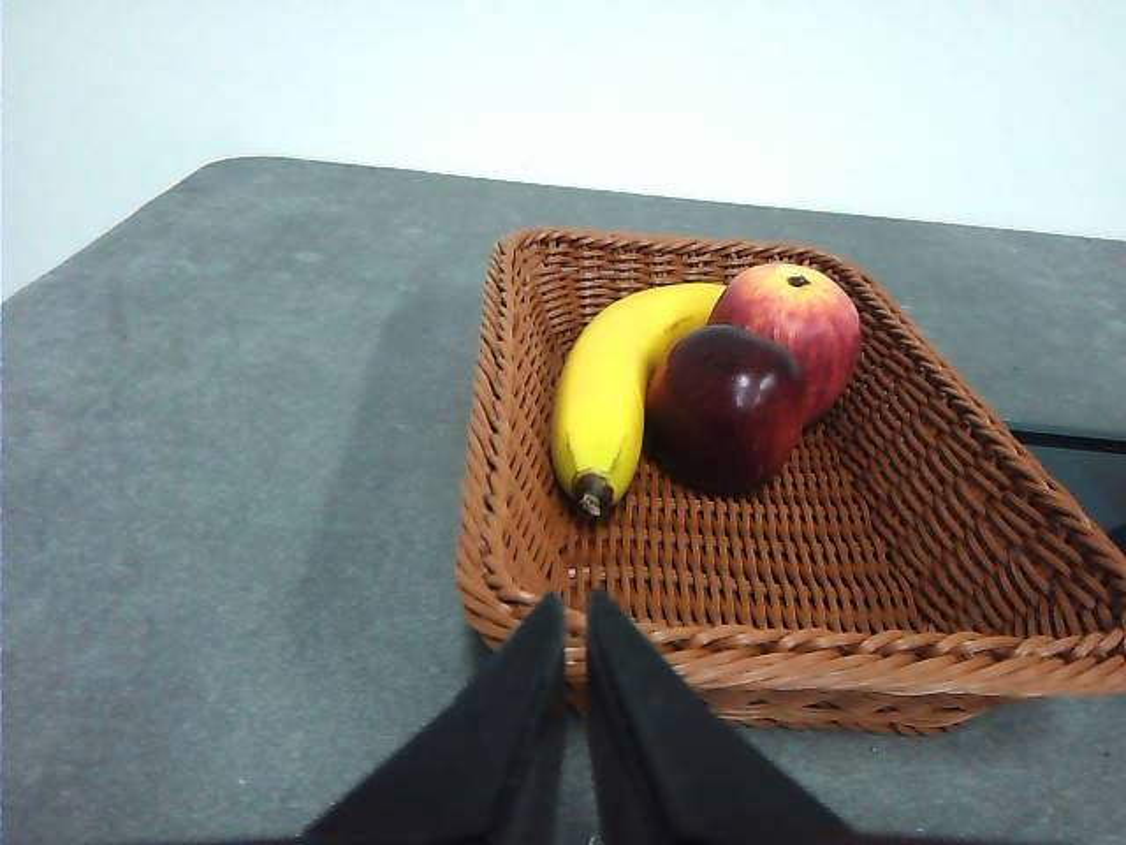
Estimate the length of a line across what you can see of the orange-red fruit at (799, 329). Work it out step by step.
Physical size ≈ 6.8 cm
Edge pixels: (744, 270), (849, 381)
Apparent size = sqrt((849 - 744)^2 + (381 - 270)^2) = 153 px
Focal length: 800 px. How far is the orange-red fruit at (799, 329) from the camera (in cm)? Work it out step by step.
Distance = focal length * physical size / apparent size = 800 * 6.8 / 153 = 35.6 cm
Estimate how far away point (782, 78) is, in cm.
66.8
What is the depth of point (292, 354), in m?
0.42
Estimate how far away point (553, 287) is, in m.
0.42
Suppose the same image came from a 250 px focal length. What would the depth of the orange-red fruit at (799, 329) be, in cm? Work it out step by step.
Distance = focal length * physical size / apparent size = 250 * 6.8 / 153 = 11.1 cm
